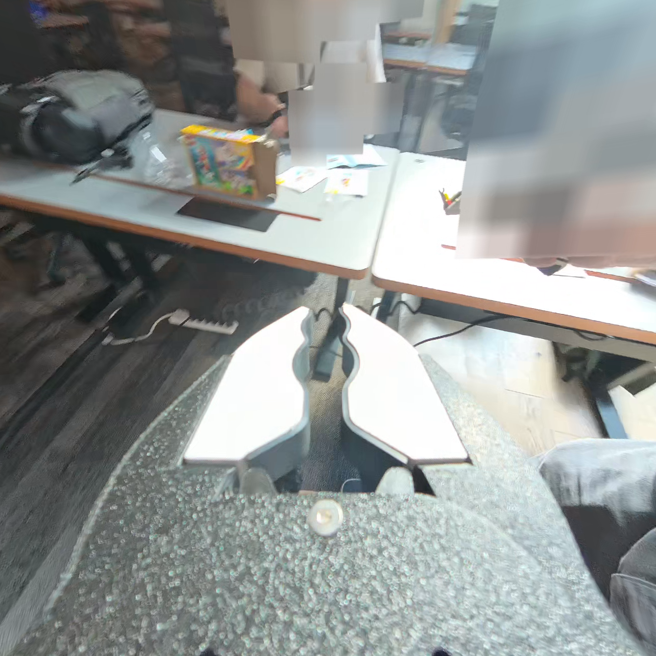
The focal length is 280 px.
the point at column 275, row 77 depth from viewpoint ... 1.047 meters
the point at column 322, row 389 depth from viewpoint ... 1.227 meters
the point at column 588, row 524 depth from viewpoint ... 0.292 meters
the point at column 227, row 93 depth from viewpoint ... 2.415 meters
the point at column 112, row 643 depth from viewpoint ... 0.037 meters
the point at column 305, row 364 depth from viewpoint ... 0.101 meters
